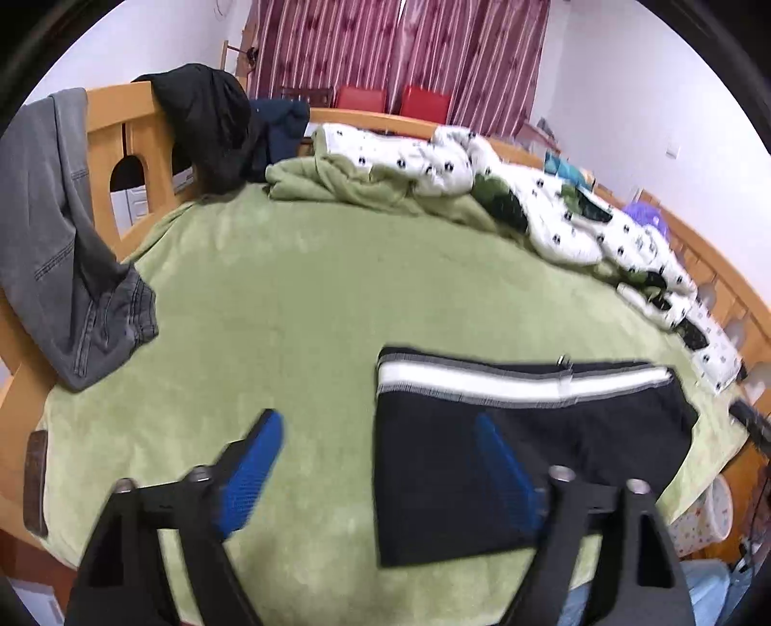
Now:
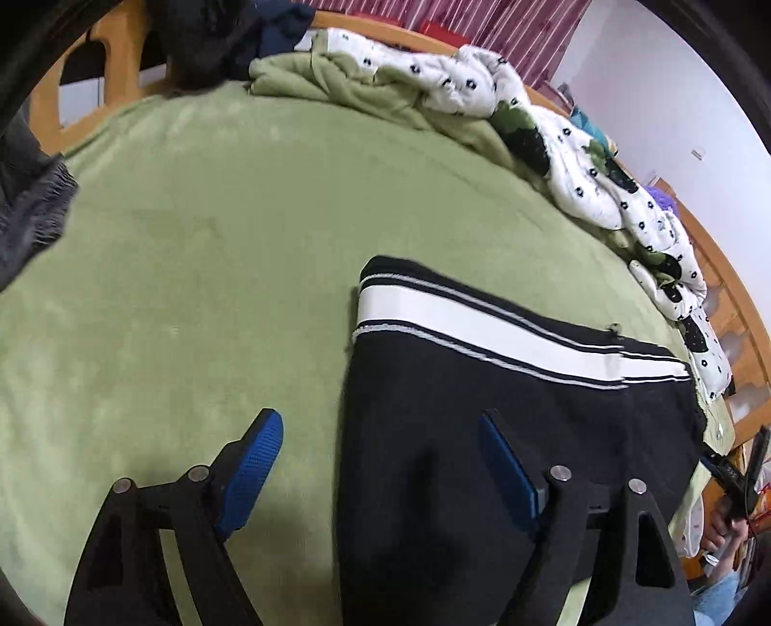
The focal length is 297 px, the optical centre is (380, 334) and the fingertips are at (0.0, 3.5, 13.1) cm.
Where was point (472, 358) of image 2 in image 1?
[448, 401]
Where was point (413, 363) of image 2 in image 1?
[410, 411]
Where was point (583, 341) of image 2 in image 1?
[538, 374]
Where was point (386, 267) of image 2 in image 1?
[393, 349]
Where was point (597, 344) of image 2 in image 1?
[552, 373]
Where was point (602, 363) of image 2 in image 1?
[555, 387]
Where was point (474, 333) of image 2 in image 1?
[449, 384]
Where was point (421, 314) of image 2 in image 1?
[415, 376]
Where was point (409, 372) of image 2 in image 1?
[408, 417]
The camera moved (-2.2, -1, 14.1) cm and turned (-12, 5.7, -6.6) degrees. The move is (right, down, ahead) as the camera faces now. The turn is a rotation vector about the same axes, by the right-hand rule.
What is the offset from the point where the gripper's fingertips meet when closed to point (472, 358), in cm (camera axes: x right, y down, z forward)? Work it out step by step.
Match in image 1: (448, 401)
Lens distortion: small
Corrected for the turn = (448, 401) rotated by (12, -5.7, 6.6) degrees = (412, 343)
Disparity in x = 412 - 472 = -60 px
Pixels from centre = 412 - 380 = 32 px
Depth = (focal length * move right - pixels from centre * move ahead) / disparity = (297 * (-2.2) - 32 * 14.1) / (-60) = (-653.4 - 451.2) / (-60) = -1104.6 / (-60) = 18.4 cm
Right of the camera ≈ 5.9 cm
Down from the camera ≈ 1.5 cm
From the fingertips = (right, down, depth) - fingertips = (5.9, 1.5, 18.4) - (0.0, 3.5, 13.1) = (5.9, -2.0, 5.3) cm
Between the fingers? no
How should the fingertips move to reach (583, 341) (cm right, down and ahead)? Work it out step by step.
Match in image 1: (538, 374)
Lens distortion: too large to triangulate
Depth ≈ 23.4 cm
Right of the camera ≈ 19.3 cm
Down from the camera ≈ 0.7 cm
From the fingertips = (right, down, depth) - fingertips = (19.3, 0.7, 23.4) - (0.0, 3.5, 13.1) = (19.3, -2.8, 10.3) cm
Between the fingers? no
